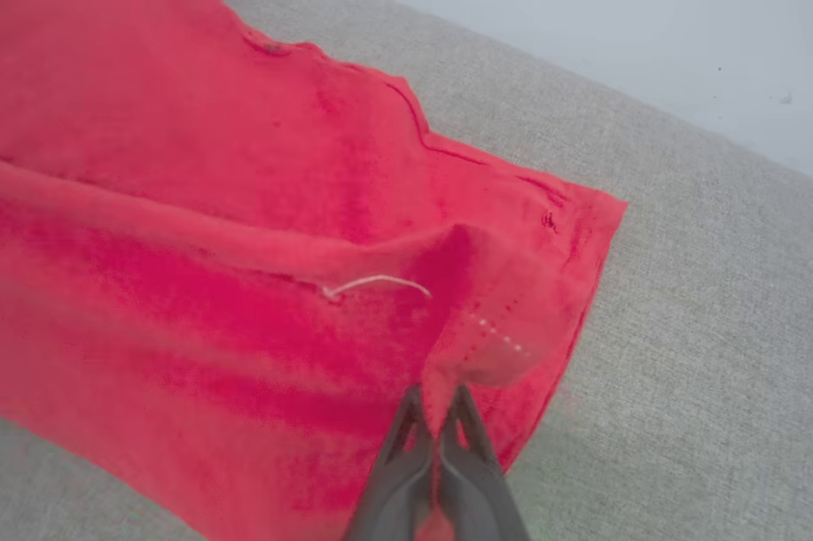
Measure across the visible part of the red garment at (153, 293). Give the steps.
Physical span ~ 20.6 cm
Opposite edges: (67, 448), (292, 45)
Span in pixels = sqrt((292 - 67)**2 + (448 - 45)**2) = 462 px
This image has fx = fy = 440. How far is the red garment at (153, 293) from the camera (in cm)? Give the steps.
Distance from the camera = focal length * physical span / span in pixels = 440 * 20.6 / 462 = 19.6 cm
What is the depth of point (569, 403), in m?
0.184
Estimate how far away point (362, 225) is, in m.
0.190
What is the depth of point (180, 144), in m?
0.193
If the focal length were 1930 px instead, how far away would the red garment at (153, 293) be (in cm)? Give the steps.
Distance from the camera = focal length * physical span / span in pixels = 1930 * 20.6 / 462 = 86.1 cm
